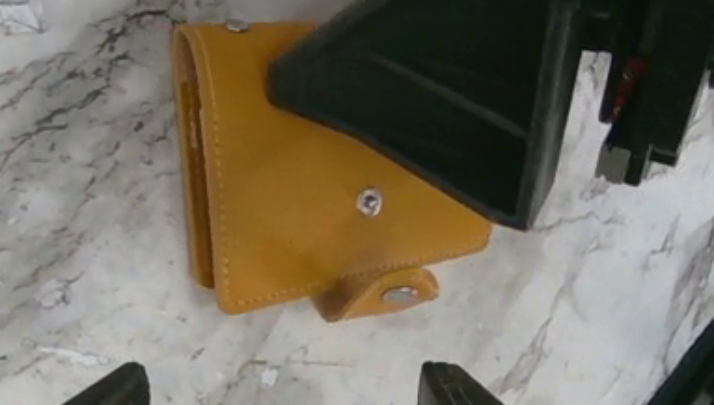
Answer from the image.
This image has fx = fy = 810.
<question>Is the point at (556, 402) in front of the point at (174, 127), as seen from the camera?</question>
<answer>Nope.</answer>
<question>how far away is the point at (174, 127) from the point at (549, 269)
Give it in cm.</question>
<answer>17.1</answer>
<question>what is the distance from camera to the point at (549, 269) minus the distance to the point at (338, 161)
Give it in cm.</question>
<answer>9.5</answer>
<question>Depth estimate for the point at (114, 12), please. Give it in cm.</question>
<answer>21.1</answer>
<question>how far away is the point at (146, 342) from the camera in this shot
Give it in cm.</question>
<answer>22.0</answer>
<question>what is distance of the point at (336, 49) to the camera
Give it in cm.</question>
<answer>19.7</answer>
